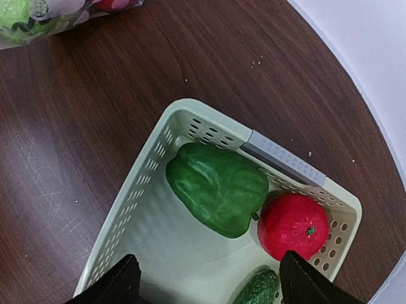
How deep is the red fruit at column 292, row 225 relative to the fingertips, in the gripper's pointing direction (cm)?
7 centimeters.

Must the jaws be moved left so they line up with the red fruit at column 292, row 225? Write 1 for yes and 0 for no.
0

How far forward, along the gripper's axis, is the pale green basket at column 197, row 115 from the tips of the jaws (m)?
0.09 meters.

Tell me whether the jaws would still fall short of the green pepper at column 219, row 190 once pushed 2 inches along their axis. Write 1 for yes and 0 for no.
1

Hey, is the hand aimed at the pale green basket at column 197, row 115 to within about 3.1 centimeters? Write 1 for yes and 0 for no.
0

